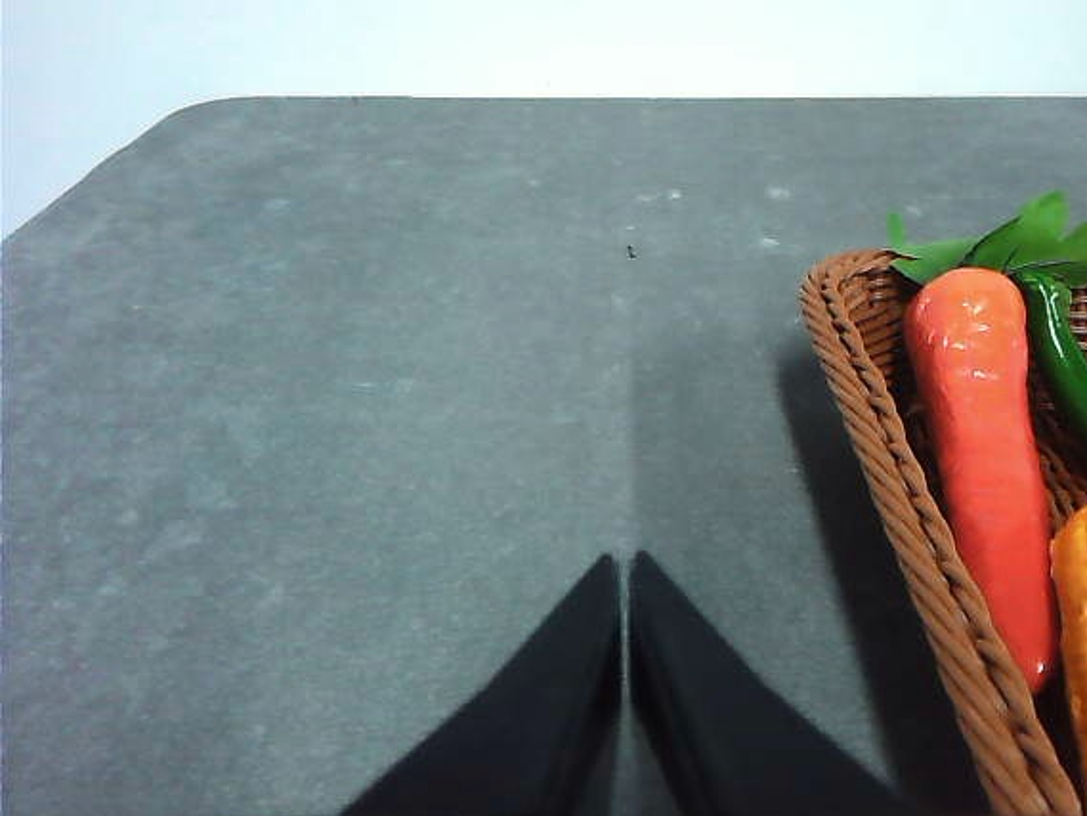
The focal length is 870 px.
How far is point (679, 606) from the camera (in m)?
0.108
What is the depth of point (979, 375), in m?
0.278
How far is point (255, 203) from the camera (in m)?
0.531
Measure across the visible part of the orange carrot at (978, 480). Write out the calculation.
Real span ≈ 2.8 cm
Edges: (942, 485), (1040, 474)
Span in the image = √((1040 − 942)² + (485 − 474)²) = 99 px
